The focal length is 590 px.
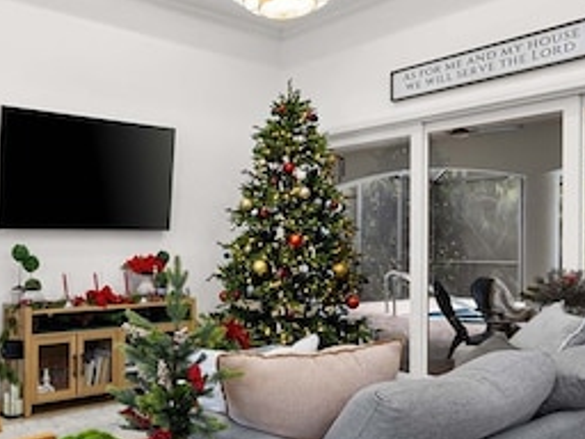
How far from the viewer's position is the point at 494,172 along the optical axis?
4900 millimetres

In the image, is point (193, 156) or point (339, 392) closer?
point (339, 392)

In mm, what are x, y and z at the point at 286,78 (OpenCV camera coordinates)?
(-140, -1352, 5982)

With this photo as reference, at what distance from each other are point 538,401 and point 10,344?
306cm

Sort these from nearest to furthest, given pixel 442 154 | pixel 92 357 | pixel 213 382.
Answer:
1. pixel 213 382
2. pixel 92 357
3. pixel 442 154

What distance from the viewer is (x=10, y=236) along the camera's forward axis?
12.9ft

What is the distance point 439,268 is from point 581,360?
2.88 meters

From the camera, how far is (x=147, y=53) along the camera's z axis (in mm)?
4854

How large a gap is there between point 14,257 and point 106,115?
1411 mm

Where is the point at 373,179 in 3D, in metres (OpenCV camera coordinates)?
(0.61, -0.33, 5.52)

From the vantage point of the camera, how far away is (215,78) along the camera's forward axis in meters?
5.39

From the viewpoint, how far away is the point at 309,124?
4723 millimetres

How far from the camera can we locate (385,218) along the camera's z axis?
5.49 metres

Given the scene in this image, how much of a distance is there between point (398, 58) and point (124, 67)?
2.21 m

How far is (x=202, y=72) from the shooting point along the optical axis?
5.27 meters

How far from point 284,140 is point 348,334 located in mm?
1523

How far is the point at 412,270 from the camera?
5277 mm

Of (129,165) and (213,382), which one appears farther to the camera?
(129,165)

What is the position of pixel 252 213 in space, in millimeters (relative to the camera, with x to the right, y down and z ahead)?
(-353, -37, 4555)

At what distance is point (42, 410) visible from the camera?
3748 mm

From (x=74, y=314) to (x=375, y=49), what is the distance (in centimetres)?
331

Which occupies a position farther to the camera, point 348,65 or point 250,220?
point 348,65

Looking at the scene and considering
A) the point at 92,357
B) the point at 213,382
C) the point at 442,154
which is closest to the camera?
the point at 213,382
